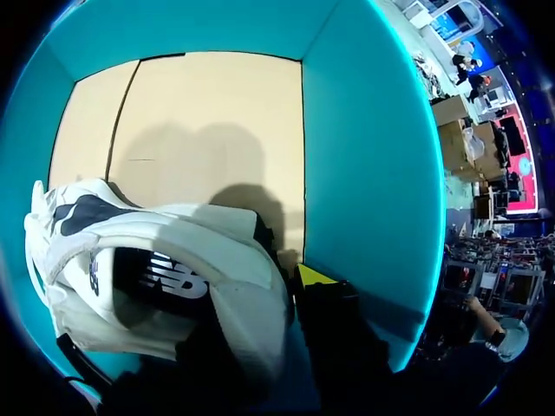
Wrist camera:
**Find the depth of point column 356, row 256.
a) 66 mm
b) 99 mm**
b) 99 mm

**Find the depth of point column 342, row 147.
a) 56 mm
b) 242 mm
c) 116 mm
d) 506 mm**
c) 116 mm

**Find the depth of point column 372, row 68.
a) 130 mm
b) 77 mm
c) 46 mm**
b) 77 mm

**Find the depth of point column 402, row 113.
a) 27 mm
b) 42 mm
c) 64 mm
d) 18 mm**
c) 64 mm

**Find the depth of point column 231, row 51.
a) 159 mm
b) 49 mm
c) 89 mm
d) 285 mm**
a) 159 mm

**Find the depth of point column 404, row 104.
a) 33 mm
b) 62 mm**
b) 62 mm

